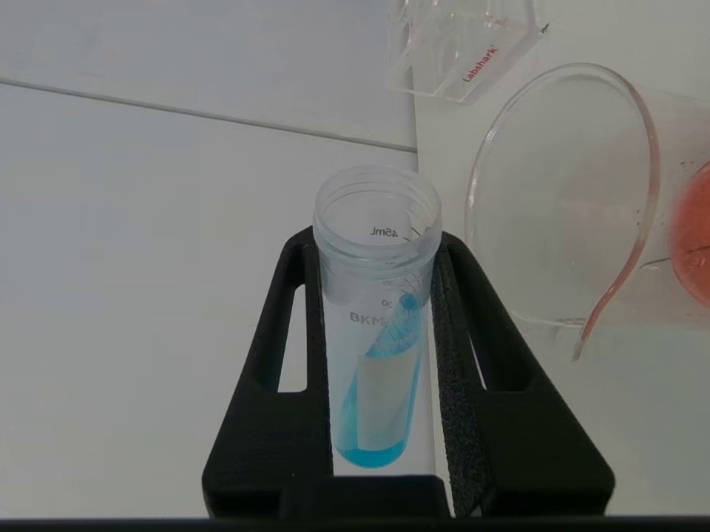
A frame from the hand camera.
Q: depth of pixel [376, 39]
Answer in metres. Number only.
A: 0.490
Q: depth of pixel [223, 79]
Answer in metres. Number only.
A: 0.416
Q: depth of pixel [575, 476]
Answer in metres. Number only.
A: 0.065
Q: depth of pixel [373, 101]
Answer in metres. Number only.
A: 0.467
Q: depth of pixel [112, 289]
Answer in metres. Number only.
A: 0.344
